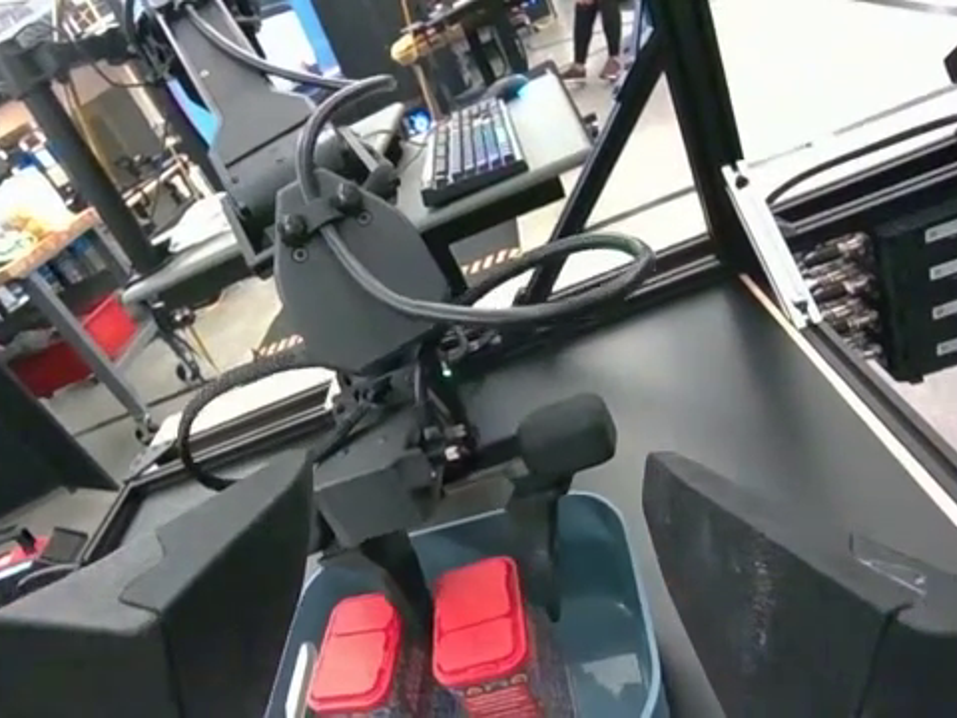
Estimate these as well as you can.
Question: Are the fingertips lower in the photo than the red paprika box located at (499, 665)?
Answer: No.

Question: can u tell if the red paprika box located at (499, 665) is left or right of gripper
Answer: Right.

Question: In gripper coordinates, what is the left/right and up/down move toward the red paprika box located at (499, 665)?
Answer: Right 1.0 inches / down 7.0 inches.

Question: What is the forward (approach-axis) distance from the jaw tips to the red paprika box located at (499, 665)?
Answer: About 5.4 inches.

